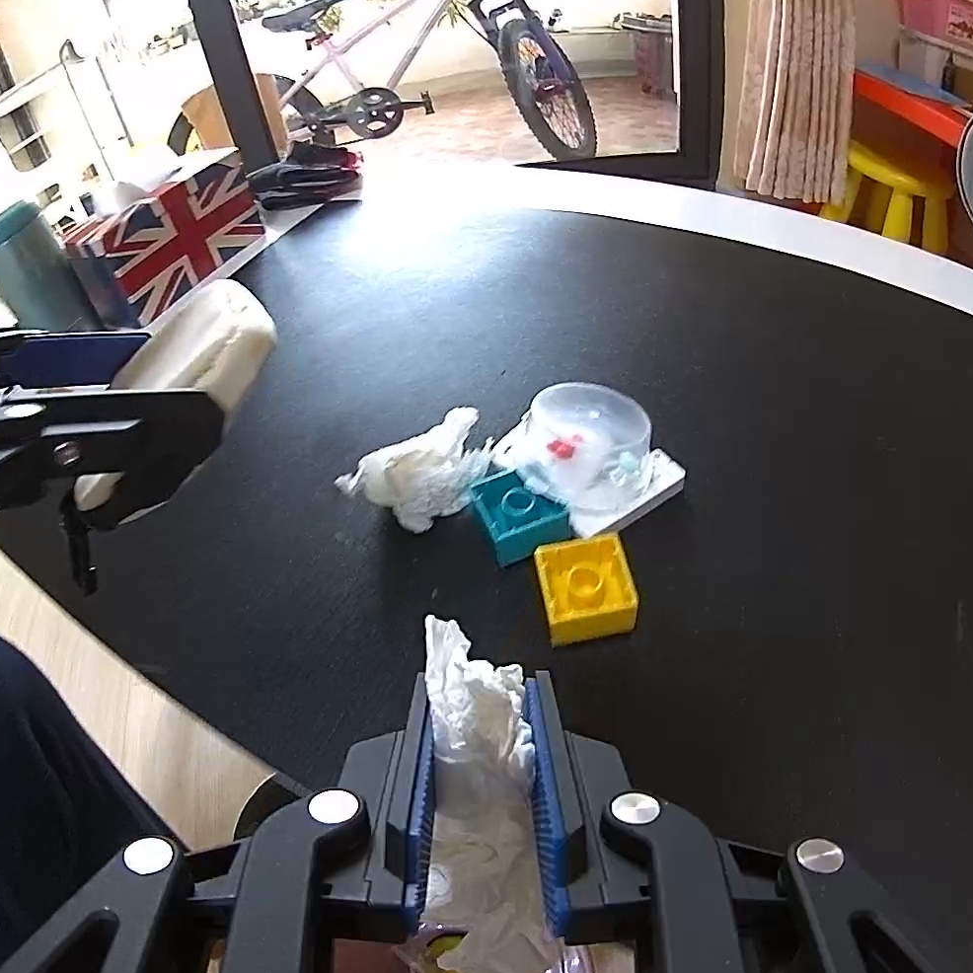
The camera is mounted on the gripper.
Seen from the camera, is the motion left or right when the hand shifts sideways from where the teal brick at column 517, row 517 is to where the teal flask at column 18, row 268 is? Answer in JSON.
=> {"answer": "left"}
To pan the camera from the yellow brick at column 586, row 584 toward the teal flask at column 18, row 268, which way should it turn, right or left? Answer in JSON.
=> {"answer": "left"}
